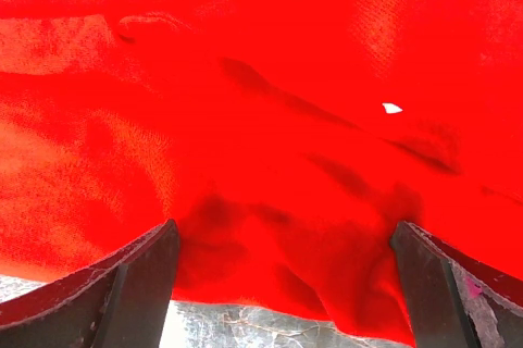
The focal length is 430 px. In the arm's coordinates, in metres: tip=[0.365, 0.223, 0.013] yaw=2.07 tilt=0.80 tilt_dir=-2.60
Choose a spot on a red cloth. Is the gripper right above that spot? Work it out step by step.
Red cloth: at (196, 70)
Spot straight below the gripper: (286, 234)
Offset right in the picture ≈ -0.029 m
Offset up in the picture ≈ 0.057 m
Picture right, in the arm's axes = (cos(yaw), sin(yaw)) = (cos(2.07), sin(2.07)) = (-0.479, 0.878)
Picture up, in the arm's axes = (-sin(yaw), cos(yaw)) = (-0.878, -0.479)
Move = offset right × picture right + offset up × picture up = -0.029 × (-0.479, 0.878) + 0.057 × (-0.878, -0.479) = (-0.036, -0.053) m
New position = tip + move = (0.365, 0.223) + (-0.036, -0.053) = (0.329, 0.170) m
Length of the move = √((-0.036)² + (-0.053)²) = 0.064 m
Lined up (within 0.02 m)? 0.064 ≥ 0.02, so no
